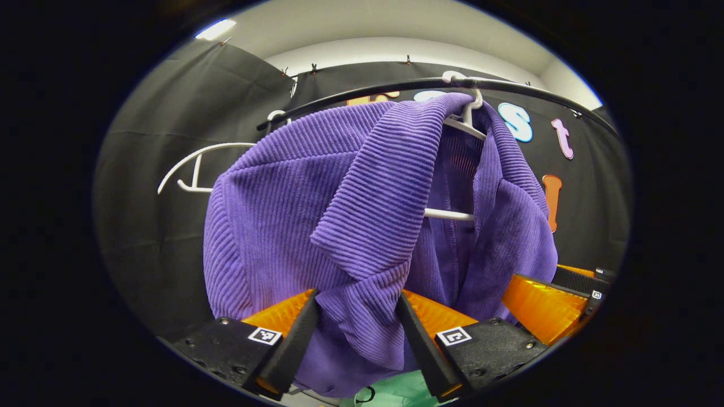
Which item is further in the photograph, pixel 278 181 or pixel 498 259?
pixel 498 259

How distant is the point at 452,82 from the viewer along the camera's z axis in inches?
5.24

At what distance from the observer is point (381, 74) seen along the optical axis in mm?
681

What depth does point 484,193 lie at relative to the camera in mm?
137

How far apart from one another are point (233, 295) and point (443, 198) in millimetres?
199

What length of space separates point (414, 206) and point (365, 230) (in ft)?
0.104

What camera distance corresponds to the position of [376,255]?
0.098 m

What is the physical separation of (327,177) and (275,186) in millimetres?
33

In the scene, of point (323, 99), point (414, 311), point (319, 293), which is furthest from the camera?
point (323, 99)

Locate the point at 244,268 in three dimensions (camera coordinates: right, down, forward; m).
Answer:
(-0.068, 0.041, 0.084)

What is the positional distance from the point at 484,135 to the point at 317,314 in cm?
23.4

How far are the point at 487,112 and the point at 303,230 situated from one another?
0.723 ft

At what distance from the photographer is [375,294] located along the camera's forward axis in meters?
0.097

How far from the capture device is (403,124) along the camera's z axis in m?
0.100

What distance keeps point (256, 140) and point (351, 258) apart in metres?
0.795

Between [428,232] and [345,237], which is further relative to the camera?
[428,232]

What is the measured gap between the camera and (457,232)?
168mm

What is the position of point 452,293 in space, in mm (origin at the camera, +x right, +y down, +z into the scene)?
(110, 120, 174)

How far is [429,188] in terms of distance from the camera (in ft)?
0.325

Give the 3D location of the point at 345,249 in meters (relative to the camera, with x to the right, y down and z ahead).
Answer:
(-0.009, 0.027, 0.096)

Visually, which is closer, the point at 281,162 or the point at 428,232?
the point at 281,162

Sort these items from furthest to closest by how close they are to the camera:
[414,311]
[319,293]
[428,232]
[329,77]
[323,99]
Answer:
[329,77], [323,99], [428,232], [319,293], [414,311]

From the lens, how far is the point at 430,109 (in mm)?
101
